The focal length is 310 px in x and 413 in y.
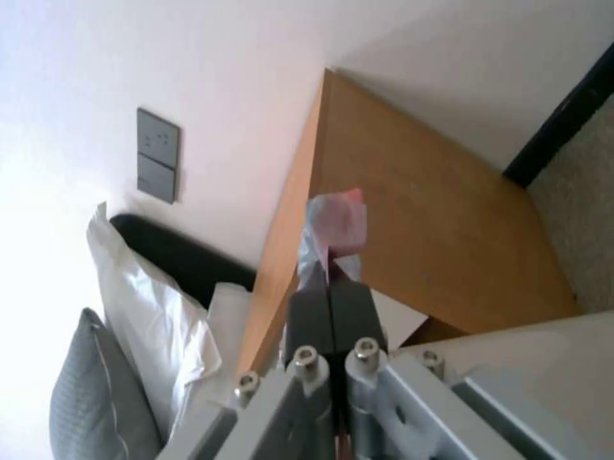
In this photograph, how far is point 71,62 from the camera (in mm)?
596

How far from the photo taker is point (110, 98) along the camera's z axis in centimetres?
62.6

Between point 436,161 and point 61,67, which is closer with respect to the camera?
point 436,161

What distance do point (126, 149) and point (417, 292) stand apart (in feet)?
2.17

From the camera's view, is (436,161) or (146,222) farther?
(146,222)

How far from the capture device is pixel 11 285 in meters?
1.05

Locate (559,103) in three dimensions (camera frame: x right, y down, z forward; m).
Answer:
(0.420, -0.159, 0.516)

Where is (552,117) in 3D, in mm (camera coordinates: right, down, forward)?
(418, -144, 526)

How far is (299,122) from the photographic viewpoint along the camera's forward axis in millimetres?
597

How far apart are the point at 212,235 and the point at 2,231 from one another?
66.0 centimetres

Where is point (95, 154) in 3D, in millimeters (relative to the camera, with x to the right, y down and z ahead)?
(-491, -132, 713)

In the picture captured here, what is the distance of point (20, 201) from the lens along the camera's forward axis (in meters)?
0.83

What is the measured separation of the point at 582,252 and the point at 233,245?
70.5 cm

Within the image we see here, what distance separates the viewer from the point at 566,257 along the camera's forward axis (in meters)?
0.49

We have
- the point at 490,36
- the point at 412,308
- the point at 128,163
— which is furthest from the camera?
the point at 128,163

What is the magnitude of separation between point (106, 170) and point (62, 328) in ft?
2.53

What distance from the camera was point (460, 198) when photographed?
0.48m

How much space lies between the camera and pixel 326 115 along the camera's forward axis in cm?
44.6

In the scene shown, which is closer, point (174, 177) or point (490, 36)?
point (490, 36)

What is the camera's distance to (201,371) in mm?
648

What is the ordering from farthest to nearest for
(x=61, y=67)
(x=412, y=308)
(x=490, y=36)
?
1. (x=61, y=67)
2. (x=490, y=36)
3. (x=412, y=308)

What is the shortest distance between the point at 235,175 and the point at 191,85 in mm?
165

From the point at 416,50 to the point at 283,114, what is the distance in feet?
0.80
